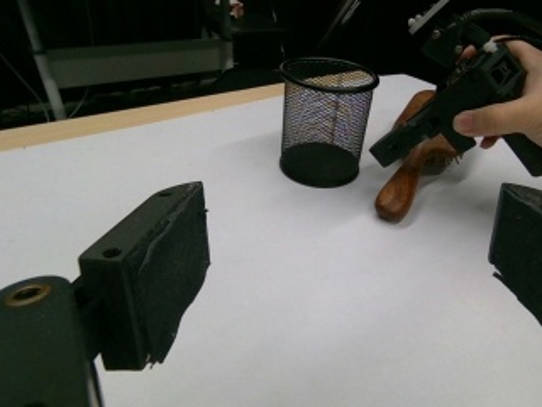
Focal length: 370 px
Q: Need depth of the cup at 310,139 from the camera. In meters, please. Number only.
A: 0.328
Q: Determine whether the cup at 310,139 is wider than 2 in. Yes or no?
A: yes
